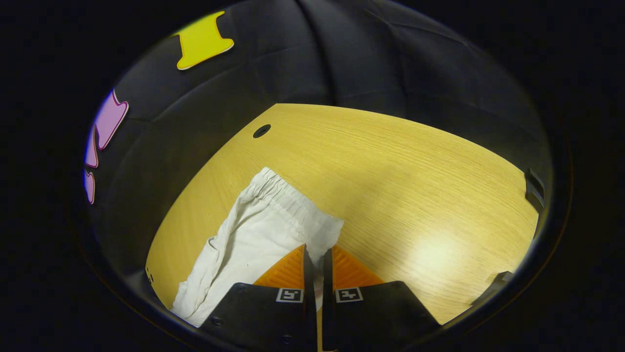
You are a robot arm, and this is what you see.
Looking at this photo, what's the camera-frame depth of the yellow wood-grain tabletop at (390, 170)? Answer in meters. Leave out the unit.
0.170
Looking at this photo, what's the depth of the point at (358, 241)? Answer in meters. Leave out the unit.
0.137
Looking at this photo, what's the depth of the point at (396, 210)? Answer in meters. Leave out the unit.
0.140
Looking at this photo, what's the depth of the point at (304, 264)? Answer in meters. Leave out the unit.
0.099
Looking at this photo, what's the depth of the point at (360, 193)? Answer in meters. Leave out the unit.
0.168
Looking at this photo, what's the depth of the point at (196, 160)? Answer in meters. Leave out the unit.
0.370
